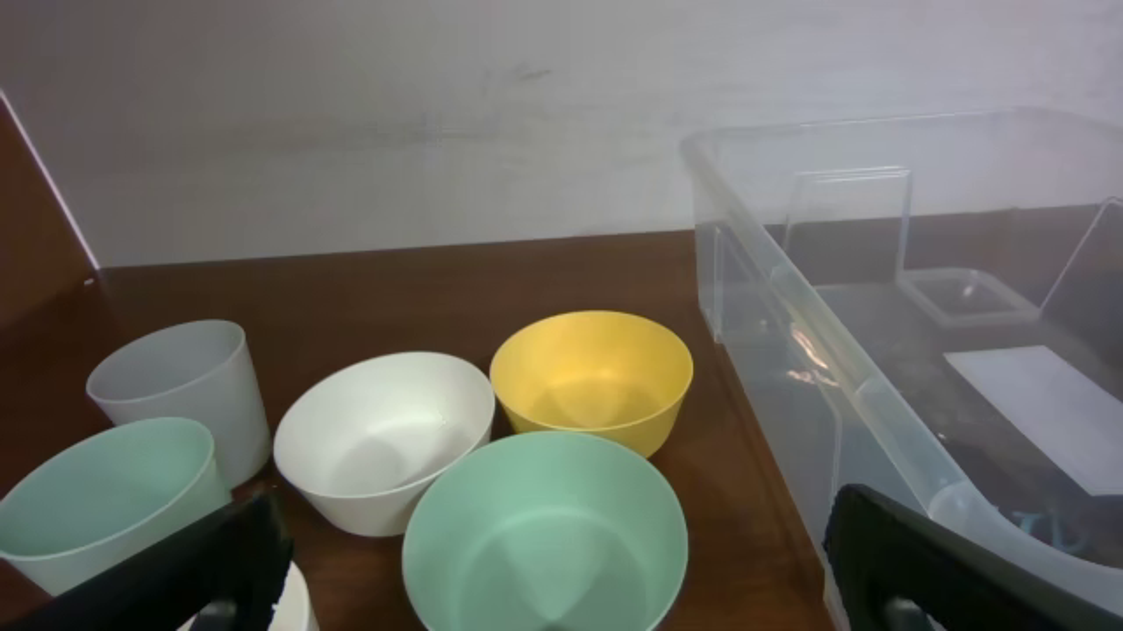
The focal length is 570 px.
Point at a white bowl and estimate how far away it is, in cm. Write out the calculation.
Position in the image: (392, 419)
Endpoints: (315, 504), (451, 356)
Span in the image = √((451 - 315)² + (504 - 356)²) = 201 px
True span ≈ 11.6 cm
Depth = focal length × true span / span in the image = 570 × 11.6 / 201 = 32.9 cm
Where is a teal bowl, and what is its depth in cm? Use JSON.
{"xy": [544, 551], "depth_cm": 28.0}
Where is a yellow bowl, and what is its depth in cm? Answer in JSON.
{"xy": [593, 368], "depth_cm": 39.8}
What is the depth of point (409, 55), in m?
0.528
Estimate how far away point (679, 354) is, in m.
0.347
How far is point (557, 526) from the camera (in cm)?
29.0
